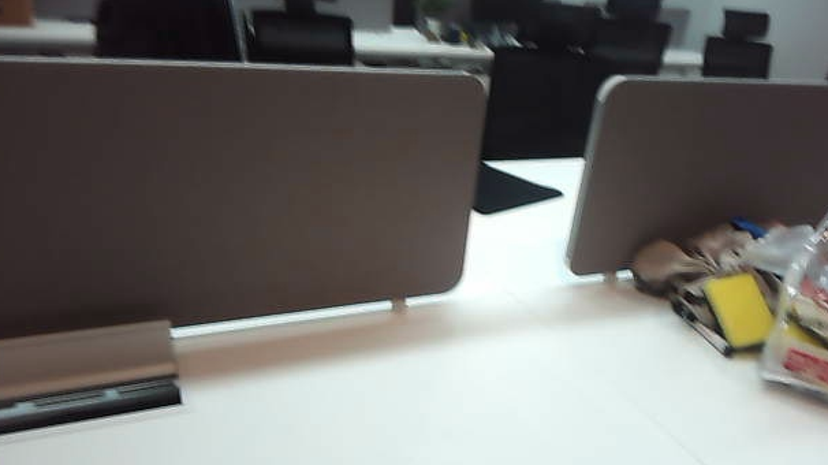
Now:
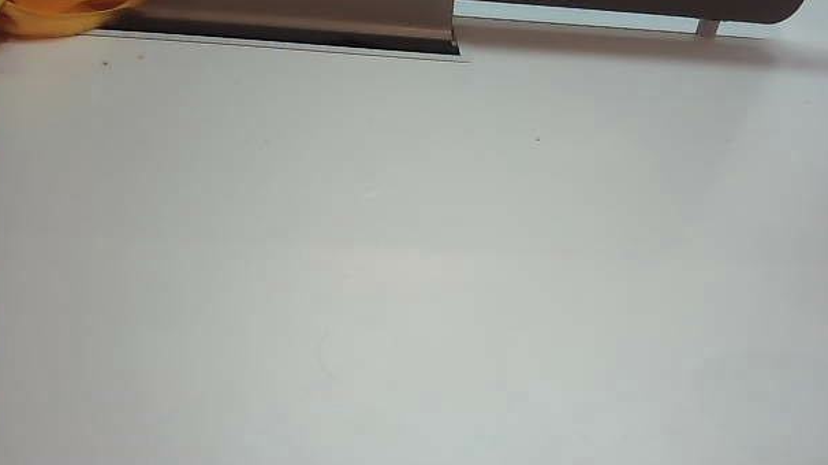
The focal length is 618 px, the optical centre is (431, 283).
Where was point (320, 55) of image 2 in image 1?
[40, 442]
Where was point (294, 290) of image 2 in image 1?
out of view
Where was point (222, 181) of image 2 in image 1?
out of view
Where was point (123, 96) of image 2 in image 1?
out of view
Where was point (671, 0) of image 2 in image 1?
[364, 293]
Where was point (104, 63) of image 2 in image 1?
out of view
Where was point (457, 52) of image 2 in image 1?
[177, 399]
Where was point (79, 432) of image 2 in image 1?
out of view
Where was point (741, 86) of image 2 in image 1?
[422, 376]
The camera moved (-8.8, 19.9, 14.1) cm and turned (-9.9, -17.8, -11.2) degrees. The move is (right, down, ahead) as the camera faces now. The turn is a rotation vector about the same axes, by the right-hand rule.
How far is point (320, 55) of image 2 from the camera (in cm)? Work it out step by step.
Same point in image 1: (40, 442)
Lens distortion: small
With the camera's turn undone = (40, 442) rotated by (9.9, 17.8, 11.2) degrees = (265, 269)
Shift in y = 269 - 55 = 214 px
Pixels from centre = 269 - 283 = -14 px
Depth = (focal length × move down - pixels from centre × move ahead) / shift = (618 × 19.9 - (-14) × 14.1) / 214 = (12298.2 - (-197.4)) / 214 = 12495.6 / 214 = 58.4 cm
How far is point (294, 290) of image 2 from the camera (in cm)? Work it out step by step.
Same point in image 1: out of view, so can't triangulate
Depth ≈ 31.5 cm
